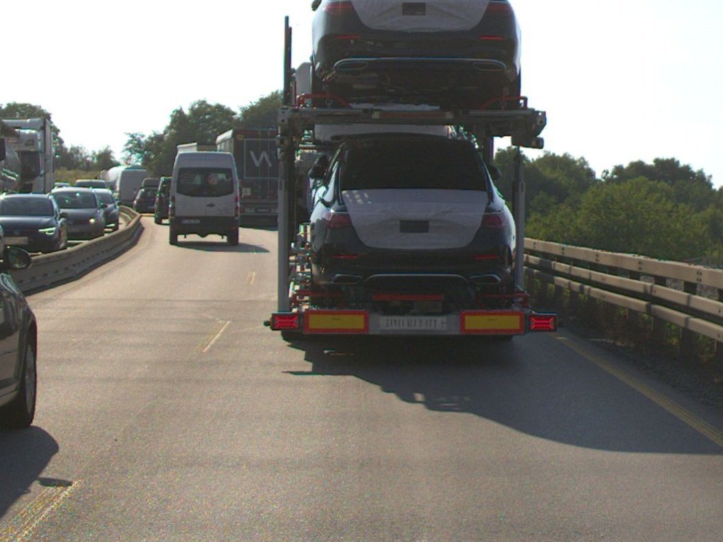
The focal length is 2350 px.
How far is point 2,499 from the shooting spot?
1143 cm

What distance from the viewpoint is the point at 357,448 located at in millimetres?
14017

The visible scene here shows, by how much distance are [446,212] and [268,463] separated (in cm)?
716

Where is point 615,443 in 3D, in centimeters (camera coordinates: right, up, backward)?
(156, -105, -1438)

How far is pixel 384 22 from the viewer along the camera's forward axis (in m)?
20.1

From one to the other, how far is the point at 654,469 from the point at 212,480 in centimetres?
254

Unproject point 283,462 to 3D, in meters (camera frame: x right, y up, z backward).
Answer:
(-0.44, -1.07, -13.23)

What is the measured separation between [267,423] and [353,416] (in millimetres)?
753

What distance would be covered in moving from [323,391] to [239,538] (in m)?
7.78

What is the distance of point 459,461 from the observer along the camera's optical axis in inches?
527

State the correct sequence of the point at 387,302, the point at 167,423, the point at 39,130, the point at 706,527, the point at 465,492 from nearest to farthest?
the point at 706,527
the point at 465,492
the point at 167,423
the point at 387,302
the point at 39,130

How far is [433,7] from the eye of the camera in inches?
787

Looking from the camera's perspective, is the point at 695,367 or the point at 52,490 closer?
the point at 52,490

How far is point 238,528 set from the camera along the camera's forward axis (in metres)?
10.6

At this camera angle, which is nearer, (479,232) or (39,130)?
(479,232)

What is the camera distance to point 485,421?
51.6 feet

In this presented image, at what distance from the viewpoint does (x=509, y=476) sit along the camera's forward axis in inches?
500

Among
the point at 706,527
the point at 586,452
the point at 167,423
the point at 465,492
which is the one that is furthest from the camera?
the point at 167,423

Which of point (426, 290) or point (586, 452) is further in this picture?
point (426, 290)

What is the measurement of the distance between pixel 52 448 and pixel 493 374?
263 inches

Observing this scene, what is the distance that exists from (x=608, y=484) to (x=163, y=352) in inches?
400

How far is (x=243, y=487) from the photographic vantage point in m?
12.3

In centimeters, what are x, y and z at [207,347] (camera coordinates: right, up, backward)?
(-151, -75, -2308)
